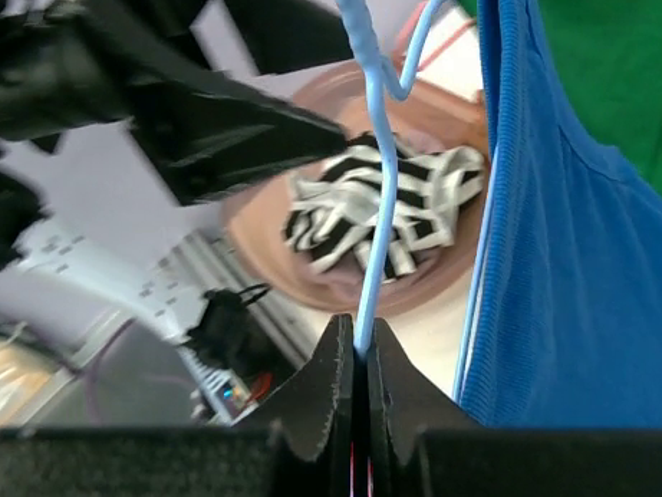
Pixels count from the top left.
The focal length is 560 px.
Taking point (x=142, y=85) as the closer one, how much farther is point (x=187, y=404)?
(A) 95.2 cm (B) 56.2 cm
B
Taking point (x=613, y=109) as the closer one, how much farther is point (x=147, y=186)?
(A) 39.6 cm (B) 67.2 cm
A
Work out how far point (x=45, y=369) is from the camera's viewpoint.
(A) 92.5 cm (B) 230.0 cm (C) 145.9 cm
A
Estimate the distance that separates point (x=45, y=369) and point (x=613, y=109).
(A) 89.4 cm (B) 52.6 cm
A
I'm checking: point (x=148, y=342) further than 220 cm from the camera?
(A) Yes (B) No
B
